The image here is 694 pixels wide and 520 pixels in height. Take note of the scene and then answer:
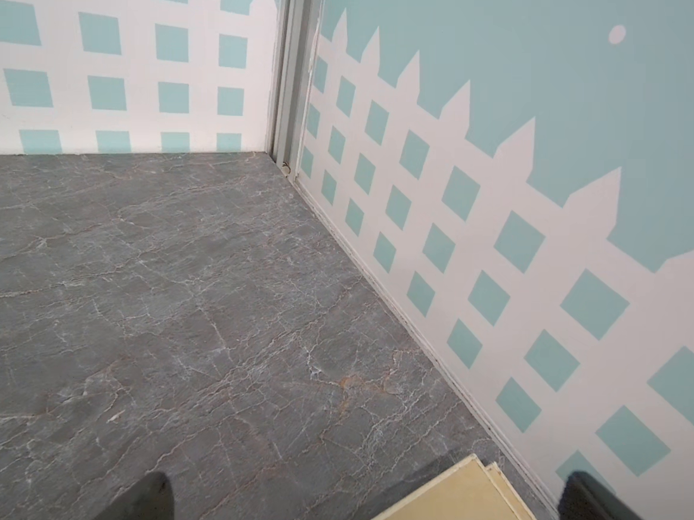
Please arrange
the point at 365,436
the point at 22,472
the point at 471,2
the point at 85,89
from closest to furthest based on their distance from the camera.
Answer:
the point at 22,472
the point at 365,436
the point at 471,2
the point at 85,89

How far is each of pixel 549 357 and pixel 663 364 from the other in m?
0.067

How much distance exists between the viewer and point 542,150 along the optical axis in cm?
25.2

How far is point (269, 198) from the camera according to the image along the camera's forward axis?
452 mm

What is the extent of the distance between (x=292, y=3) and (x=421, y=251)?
28.8cm

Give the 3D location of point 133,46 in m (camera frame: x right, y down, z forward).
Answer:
(-0.210, -0.197, 0.420)

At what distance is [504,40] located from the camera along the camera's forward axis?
0.264 m

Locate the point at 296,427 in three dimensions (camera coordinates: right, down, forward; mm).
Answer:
(-31, 97, 246)

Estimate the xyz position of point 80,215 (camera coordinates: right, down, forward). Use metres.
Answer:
(-0.221, -0.034, 0.348)

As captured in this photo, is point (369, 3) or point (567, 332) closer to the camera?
point (567, 332)

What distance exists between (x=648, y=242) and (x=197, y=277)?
1.002 ft

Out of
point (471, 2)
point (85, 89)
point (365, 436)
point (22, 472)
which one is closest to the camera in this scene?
point (22, 472)

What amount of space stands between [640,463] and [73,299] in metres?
0.374

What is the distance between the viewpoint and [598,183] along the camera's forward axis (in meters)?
0.226

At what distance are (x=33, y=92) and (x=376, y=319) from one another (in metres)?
0.382

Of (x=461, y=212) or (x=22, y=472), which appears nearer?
(x=22, y=472)

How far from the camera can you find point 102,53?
16.22 inches

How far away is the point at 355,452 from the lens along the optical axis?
0.241m

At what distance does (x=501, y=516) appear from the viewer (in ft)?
0.724

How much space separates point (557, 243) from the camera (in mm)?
252

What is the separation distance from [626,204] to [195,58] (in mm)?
433

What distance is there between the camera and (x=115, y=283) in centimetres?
30.0
